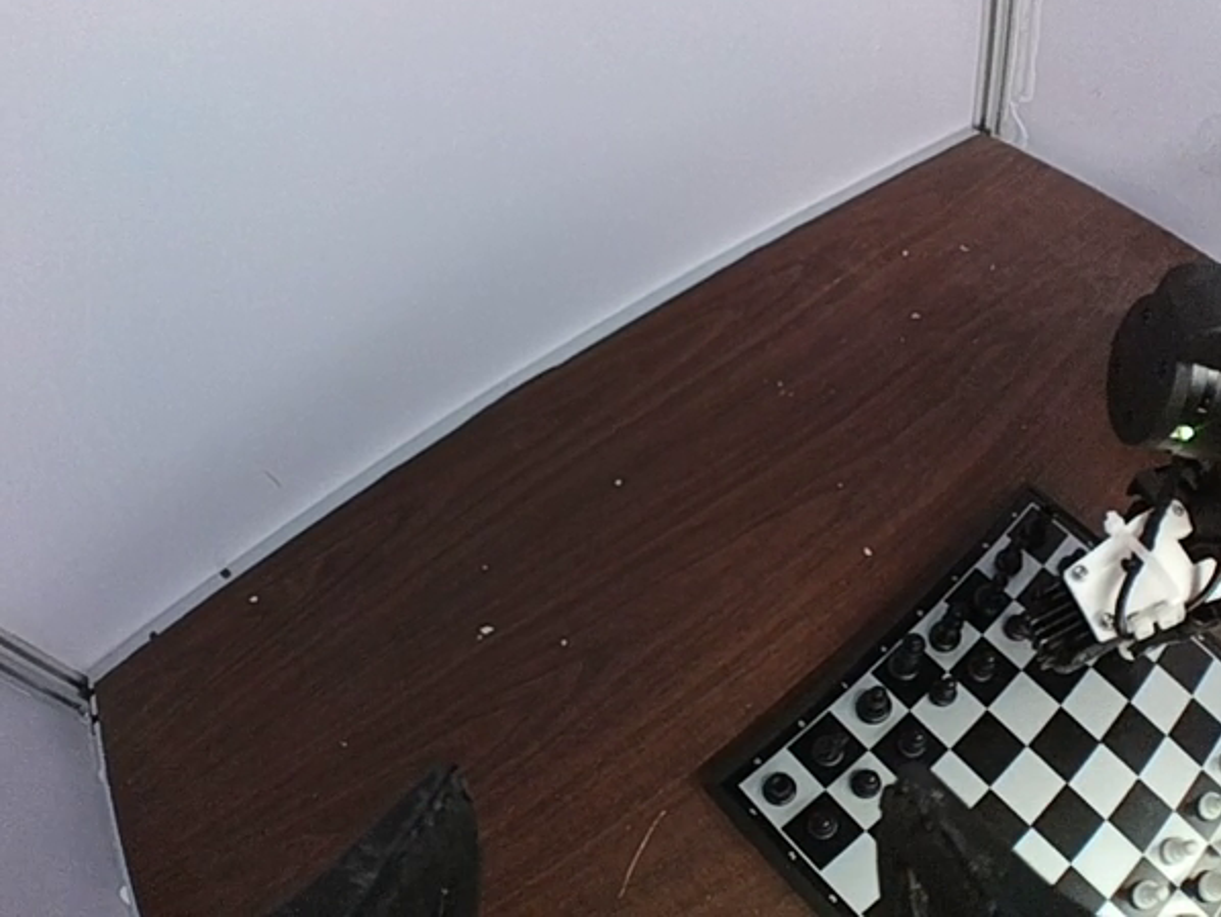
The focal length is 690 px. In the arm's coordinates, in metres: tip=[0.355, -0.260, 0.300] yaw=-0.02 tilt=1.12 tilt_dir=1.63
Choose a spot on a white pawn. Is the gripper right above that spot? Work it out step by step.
White pawn: pixel (1146, 891)
Going straight down, the gripper lands at: (762, 889)
Offset right in the picture ≈ 0.205 m
Offset up in the picture ≈ -0.037 m
Picture right, in the arm's axes = (cos(yaw), sin(yaw)) = (cos(-0.02), sin(-0.02)) = (1.000, -0.020)
Picture up, in the arm's axes = (-sin(yaw), cos(yaw)) = (0.020, 1.000)
Move = offset right · picture right + offset up · picture up = 0.205 · (1.000, -0.020) + (-0.037) · (0.020, 1.000) = (0.204, -0.041) m
New position = tip + move = (0.355, -0.260) + (0.204, -0.041) = (0.559, -0.301) m
Distance to move = √(0.204² + (-0.041)²) = 0.208 m
Lined up (within 0.02 m)? 0.208 ≥ 0.02, so no
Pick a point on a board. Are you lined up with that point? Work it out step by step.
Board: pixel (1091, 764)
Going straight down, the gripper lands at: (762, 889)
Offset right in the picture ≈ 0.185 m
Offset up in the picture ≈ 0.042 m
Picture right, in the arm's axes = (cos(yaw), sin(yaw)) = (cos(-0.02), sin(-0.02)) = (1.000, -0.020)
Picture up, in the arm's axes = (-sin(yaw), cos(yaw)) = (0.020, 1.000)
Move = offset right · picture right + offset up · picture up = 0.185 · (1.000, -0.020) + 0.042 · (0.020, 1.000) = (0.186, 0.038) m
New position = tip + move = (0.355, -0.260) + (0.186, 0.038) = (0.541, -0.222) m
Distance to move = √(0.186² + 0.038²) = 0.190 m
Lined up (within 0.02 m)? 0.190 ≥ 0.02, so no
